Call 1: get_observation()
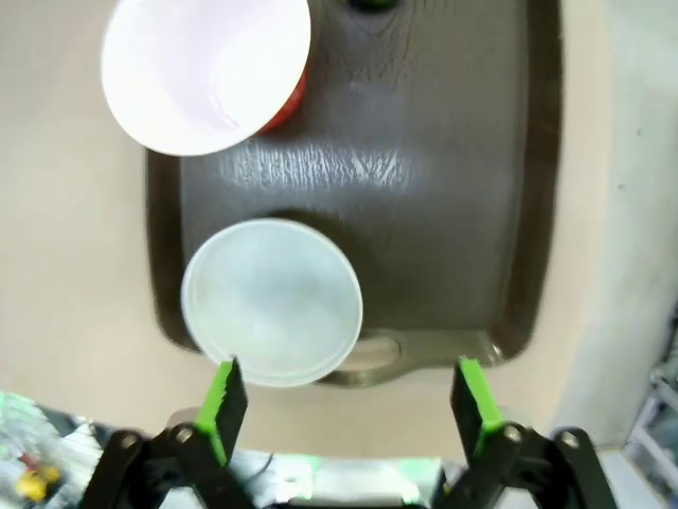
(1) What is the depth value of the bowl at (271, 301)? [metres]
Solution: 0.272m
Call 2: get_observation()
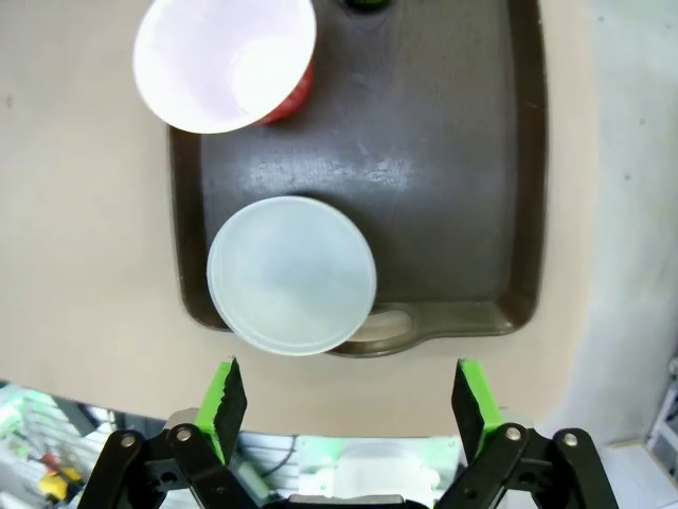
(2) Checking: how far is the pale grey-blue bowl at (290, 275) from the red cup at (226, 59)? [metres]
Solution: 0.158m
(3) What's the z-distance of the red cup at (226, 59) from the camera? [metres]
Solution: 0.175m
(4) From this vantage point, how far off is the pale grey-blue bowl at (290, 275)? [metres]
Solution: 0.282m
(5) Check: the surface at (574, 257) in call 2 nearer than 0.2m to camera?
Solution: nope
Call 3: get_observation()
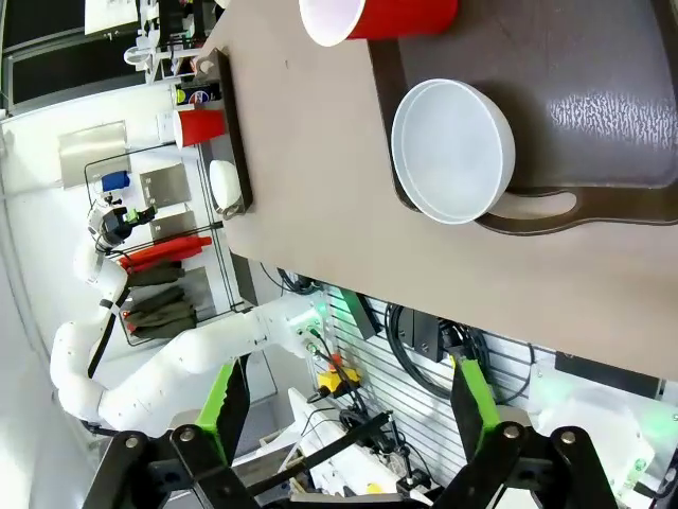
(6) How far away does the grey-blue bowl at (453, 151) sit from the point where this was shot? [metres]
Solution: 0.316m
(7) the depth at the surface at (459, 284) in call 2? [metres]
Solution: 0.304m
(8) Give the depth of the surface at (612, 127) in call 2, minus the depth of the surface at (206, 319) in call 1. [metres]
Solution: 0.829m
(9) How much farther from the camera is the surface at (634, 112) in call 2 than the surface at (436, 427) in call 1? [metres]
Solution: 0.722m
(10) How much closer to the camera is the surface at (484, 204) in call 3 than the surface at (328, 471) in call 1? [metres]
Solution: 0.230m
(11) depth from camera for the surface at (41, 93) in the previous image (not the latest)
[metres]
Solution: 0.274m
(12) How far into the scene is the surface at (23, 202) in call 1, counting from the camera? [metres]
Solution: 0.270m
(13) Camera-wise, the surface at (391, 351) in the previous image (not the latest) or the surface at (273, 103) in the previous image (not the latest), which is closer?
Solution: the surface at (273, 103) in the previous image (not the latest)
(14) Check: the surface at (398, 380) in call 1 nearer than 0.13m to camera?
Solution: nope
